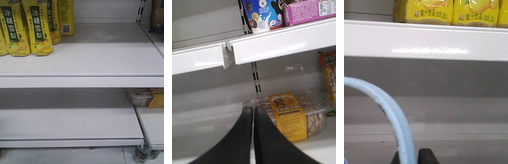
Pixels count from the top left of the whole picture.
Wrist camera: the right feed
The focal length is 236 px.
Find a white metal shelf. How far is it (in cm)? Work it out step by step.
Pixel: (419, 43)
Edge pixels: (418, 58), (420, 24)
Span in pixels = sqrt((420 - 418)^2 + (58 - 24)^2) = 34 px
Real span: about 3.2 cm
Distance = focal length * real span / span in pixels = 236 * 3.2 / 34 = 22.2 cm
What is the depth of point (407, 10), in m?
0.32
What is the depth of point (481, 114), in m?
0.67
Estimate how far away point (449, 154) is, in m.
0.58
